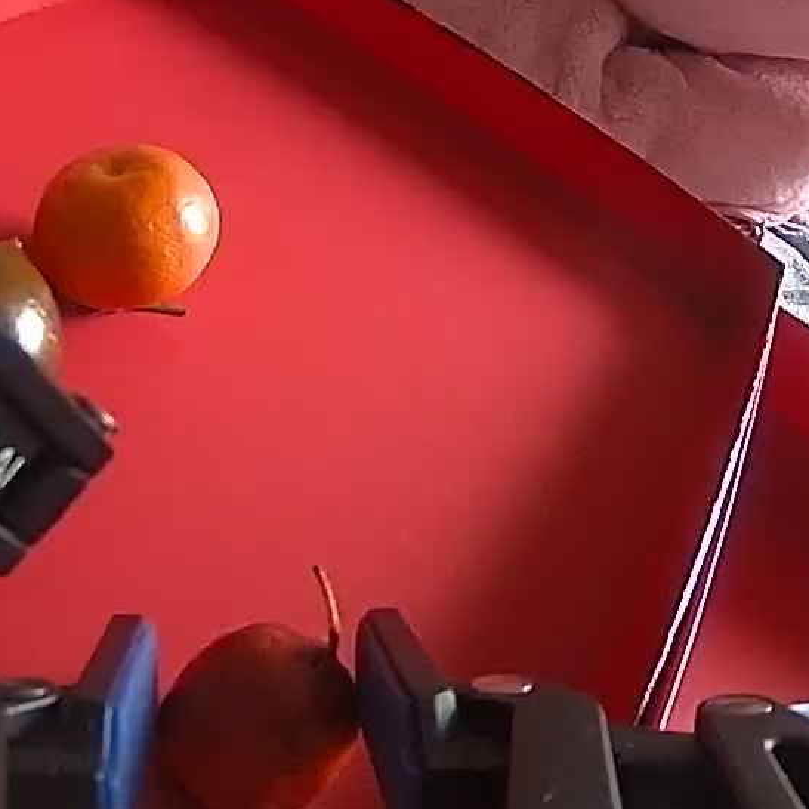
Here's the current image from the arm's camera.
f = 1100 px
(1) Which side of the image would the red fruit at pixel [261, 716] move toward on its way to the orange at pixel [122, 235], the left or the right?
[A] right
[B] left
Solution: B
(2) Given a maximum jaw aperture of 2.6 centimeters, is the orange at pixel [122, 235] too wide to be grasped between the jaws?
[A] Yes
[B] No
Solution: A
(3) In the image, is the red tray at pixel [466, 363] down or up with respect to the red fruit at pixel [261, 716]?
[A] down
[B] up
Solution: B
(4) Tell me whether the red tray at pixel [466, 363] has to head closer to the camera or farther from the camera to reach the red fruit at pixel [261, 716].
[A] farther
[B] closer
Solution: B
